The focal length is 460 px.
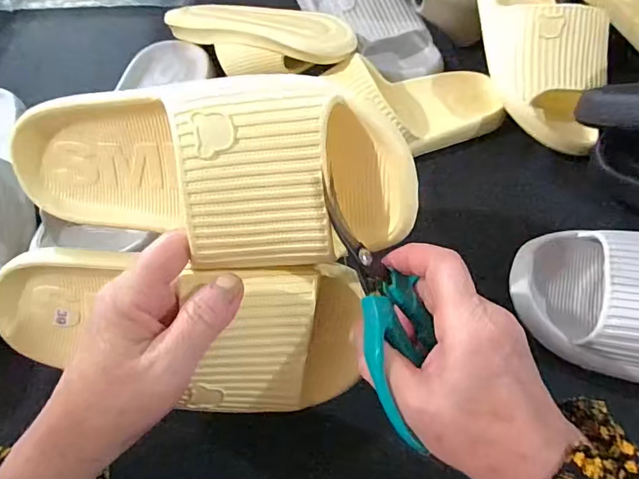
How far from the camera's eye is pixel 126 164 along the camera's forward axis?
288mm

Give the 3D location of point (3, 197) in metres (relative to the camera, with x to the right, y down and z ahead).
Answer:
(-0.245, -0.033, 0.352)

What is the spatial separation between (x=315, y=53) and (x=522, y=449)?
34.8cm

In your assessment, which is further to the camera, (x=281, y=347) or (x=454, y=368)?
(x=281, y=347)

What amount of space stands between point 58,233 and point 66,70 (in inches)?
9.02

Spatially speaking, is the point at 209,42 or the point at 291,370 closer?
the point at 291,370

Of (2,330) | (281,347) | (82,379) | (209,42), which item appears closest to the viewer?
(82,379)

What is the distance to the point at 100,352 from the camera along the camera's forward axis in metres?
0.20

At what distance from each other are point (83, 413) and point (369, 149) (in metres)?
0.19

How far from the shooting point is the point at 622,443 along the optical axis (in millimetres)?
222

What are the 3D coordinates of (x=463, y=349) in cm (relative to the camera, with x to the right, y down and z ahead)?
(6.7, 5.1, 21.3)

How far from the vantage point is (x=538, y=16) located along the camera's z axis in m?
0.41

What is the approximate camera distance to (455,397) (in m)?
0.21

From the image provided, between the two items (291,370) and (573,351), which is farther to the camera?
(573,351)

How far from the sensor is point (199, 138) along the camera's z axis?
0.22 meters

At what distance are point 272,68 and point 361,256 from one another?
0.25 metres

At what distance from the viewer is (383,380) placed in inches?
8.80

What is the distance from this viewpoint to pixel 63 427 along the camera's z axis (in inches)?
8.09

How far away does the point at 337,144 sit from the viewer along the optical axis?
9.70 inches

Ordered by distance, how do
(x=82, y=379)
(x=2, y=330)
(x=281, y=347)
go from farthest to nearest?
(x=2, y=330)
(x=281, y=347)
(x=82, y=379)

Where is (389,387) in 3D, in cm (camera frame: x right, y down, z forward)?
(3.4, 7.3, 22.4)

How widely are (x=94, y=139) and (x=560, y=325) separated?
13.35 inches

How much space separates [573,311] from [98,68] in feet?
1.72
